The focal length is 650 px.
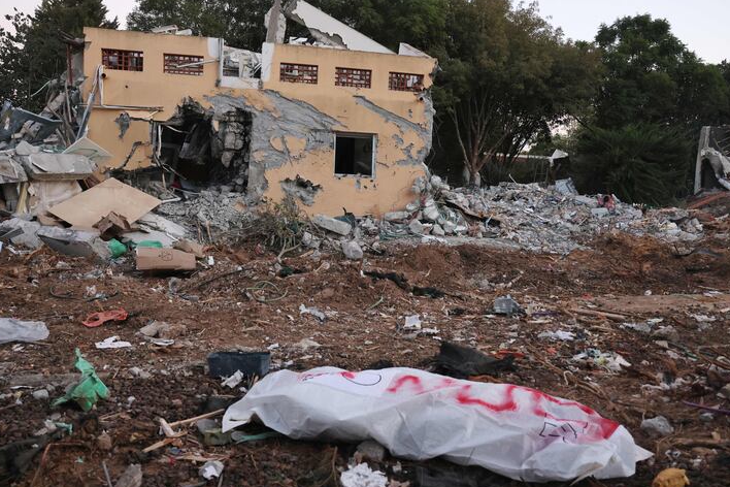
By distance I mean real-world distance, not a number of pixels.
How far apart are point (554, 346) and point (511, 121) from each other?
1731cm

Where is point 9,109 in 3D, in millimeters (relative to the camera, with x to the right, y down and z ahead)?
(-7101, -2670, 13167)

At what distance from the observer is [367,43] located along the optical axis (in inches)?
627

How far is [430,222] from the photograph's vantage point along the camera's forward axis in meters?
13.9

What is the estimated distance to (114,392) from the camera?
13.8ft

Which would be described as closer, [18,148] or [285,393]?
[285,393]

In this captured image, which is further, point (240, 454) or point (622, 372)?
point (622, 372)

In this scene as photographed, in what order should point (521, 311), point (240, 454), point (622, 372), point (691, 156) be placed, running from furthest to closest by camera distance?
point (691, 156)
point (521, 311)
point (622, 372)
point (240, 454)

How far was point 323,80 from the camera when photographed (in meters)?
14.0

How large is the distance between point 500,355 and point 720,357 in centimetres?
181

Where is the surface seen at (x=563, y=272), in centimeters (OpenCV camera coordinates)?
(305, 45, 991)

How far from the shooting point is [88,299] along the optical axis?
736 centimetres

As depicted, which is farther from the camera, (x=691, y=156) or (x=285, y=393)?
(x=691, y=156)

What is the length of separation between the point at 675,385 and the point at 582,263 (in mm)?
6461

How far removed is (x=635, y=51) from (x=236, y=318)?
23.7 meters

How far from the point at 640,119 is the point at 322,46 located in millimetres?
16154

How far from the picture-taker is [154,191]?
43.6ft

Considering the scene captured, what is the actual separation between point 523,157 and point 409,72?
14455 mm

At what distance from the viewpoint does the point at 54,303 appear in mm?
7207

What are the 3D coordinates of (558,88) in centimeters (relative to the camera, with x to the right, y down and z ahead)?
(610, -490, 2039)

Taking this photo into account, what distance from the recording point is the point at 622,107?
2440cm

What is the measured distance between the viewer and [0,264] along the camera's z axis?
9.05 meters

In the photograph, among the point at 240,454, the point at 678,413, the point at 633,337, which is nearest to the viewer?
the point at 240,454
